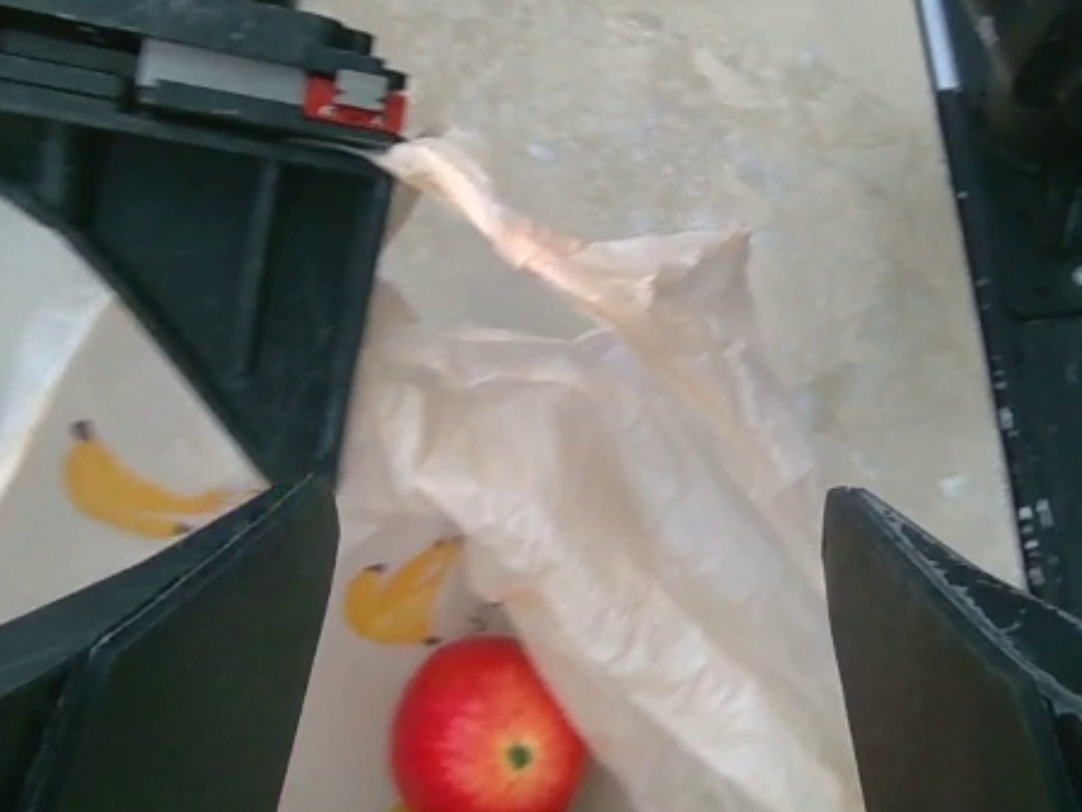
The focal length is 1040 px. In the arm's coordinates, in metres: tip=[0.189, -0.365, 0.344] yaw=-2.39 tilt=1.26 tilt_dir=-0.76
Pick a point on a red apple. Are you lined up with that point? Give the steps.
Red apple: at (486, 740)
Where the gripper would land if it went straight down: (745, 696)
Gap right in the image ≈ -0.090 m
Gap up in the image ≈ -0.020 m
Image right, in the arm's axes = (cos(yaw), sin(yaw)) = (cos(-2.39), sin(-2.39)) = (-0.731, -0.683)
Image up, in the arm's axes = (-sin(yaw), cos(yaw)) = (0.683, -0.731)
Move = gap right * image right + gap up * image up = -0.090 * (-0.731, -0.683) + (-0.020) * (0.683, -0.731) = (0.052, 0.076) m
New position = tip + move = (0.189, -0.365) + (0.052, 0.076) = (0.241, -0.289) m
Distance to move = sqrt(0.052^2 + 0.076^2) = 0.092 m
Lined up (within 0.02 m)? 0.092 >= 0.02, so no
